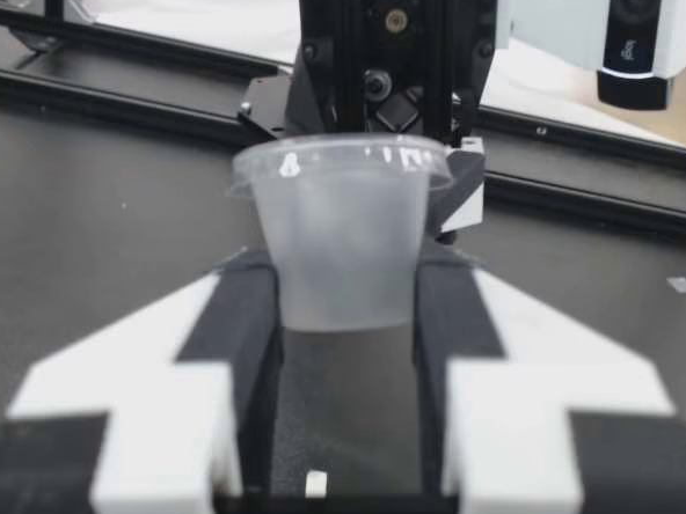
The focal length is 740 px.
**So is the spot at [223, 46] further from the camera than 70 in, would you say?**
Nope.

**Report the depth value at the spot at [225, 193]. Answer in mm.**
About 557 mm.

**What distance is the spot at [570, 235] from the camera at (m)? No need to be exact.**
About 0.61 m.

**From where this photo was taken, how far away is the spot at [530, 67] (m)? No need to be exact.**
About 0.90 m.

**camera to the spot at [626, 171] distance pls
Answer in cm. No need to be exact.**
About 74 cm.

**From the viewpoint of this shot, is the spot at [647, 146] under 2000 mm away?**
Yep.

